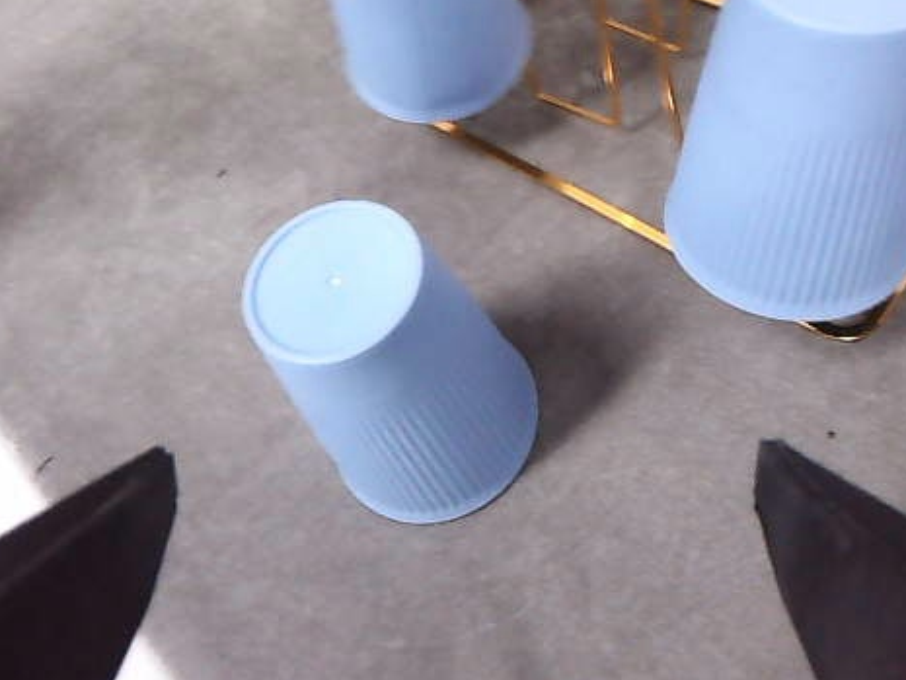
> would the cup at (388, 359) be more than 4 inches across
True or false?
False.
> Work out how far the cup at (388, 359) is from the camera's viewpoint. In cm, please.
About 24.6 centimeters.
